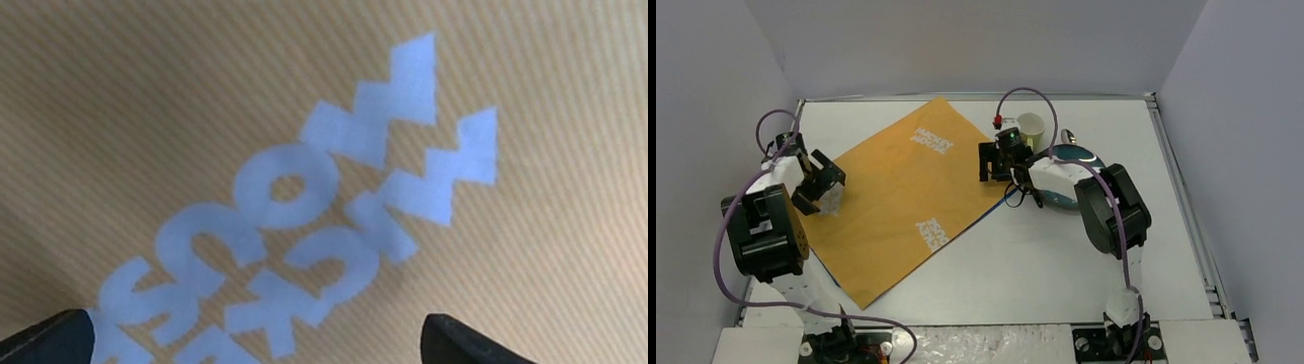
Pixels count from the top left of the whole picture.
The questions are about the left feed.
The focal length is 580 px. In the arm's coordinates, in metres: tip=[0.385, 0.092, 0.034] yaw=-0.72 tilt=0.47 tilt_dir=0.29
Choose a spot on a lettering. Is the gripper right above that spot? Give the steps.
Lettering: pixel (302, 245)
Spot straight below the gripper: (248, 302)
Gap right in the picture: about 0.015 m
Gap up in the picture: about 0.016 m
Picture right, in the arm's axes = (cos(yaw), sin(yaw)) = (cos(-0.72), sin(-0.72)) = (0.752, -0.659)
Picture up, in the arm's axes = (-sin(yaw), cos(yaw)) = (0.659, 0.752)
Move = gap right * picture right + gap up * picture up = 0.015 * (0.752, -0.659) + 0.016 * (0.659, 0.752) = (0.022, 0.002) m
New position = tip + move = (0.385, 0.092) + (0.022, 0.002) = (0.407, 0.094) m
Length of the move = sqrt(0.022^2 + 0.002^2) = 0.022 m
Lined up (within 0.02 m)? 0.022 >= 0.02, so no
